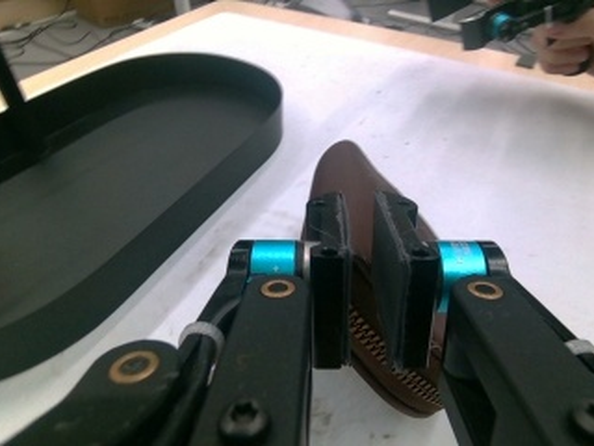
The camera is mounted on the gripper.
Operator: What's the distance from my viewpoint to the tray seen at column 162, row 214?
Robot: 0.206 m
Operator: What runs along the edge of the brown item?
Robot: A line of zipper teeth
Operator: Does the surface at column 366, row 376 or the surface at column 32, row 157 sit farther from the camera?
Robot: the surface at column 32, row 157
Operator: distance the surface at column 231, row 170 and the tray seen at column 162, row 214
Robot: 0.059 m
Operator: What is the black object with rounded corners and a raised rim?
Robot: It looks like a shallow black tray.
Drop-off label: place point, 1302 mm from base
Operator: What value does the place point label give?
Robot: 1302 mm
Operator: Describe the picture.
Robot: A black robotic gripper with bright blue parts is over a brown zippered item on a white-covered table, beside a black tray.
